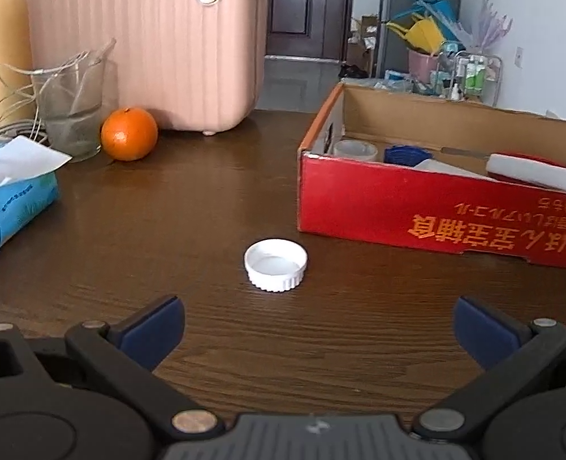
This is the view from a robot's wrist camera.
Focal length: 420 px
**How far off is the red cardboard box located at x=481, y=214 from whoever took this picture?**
About 283 millimetres.

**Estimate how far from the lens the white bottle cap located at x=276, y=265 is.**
Maybe 282 millimetres.

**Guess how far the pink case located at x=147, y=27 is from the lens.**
I'd estimate 416 millimetres.

